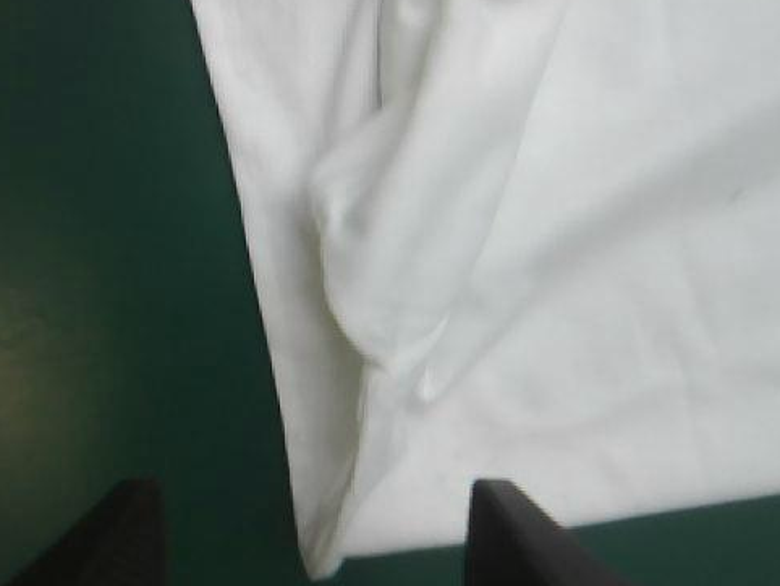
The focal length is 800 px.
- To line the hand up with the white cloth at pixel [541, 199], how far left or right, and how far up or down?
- Right 69 mm / up 21 mm.
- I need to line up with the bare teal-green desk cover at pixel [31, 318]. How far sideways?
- Left 88 mm.
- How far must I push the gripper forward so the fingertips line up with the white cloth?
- Around 141 mm.
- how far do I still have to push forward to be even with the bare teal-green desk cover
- Around 135 mm.
